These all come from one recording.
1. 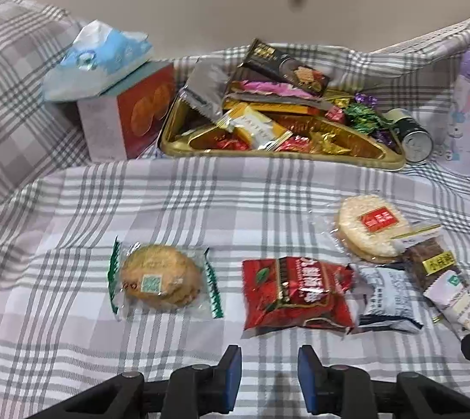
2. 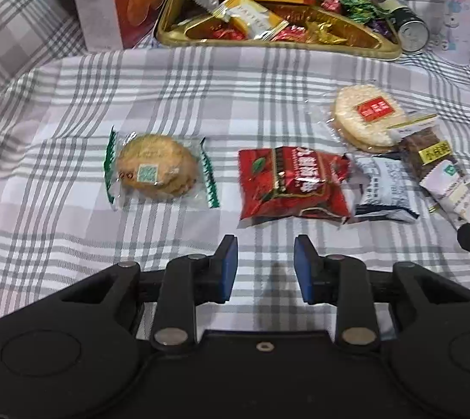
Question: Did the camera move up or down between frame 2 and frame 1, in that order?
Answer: up

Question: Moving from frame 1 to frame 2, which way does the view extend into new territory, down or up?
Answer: down

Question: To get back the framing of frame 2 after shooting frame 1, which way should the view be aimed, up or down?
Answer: down

